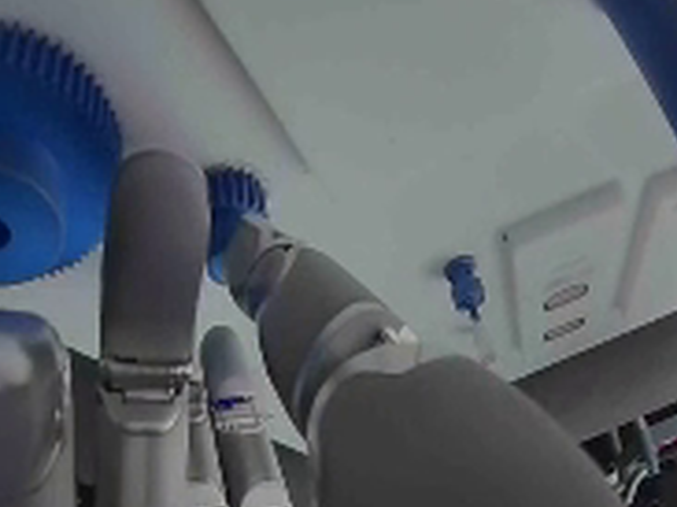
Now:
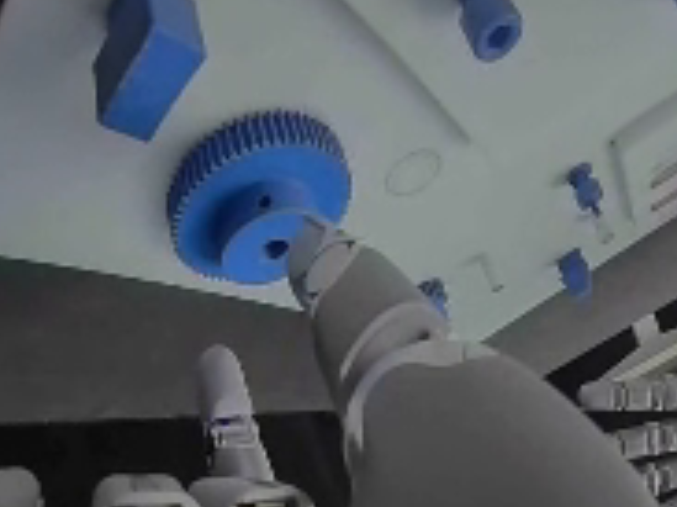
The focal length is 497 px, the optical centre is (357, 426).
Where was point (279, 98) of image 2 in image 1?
[20, 9]
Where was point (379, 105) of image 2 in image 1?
[167, 64]
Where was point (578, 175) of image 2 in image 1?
[459, 269]
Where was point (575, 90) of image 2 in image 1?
[454, 119]
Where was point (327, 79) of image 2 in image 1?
out of view
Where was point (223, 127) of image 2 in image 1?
out of view
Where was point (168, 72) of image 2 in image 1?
out of view
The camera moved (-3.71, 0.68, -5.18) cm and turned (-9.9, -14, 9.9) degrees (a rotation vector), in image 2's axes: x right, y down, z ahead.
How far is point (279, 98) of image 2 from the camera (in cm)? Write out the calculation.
Match in image 1: (20, 9)
Lens distortion: too large to triangulate
Depth ≈ 12.5 cm
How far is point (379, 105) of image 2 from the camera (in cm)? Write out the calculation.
Match in image 1: (167, 64)
Lens distortion: too large to triangulate
Depth ≈ 14.1 cm
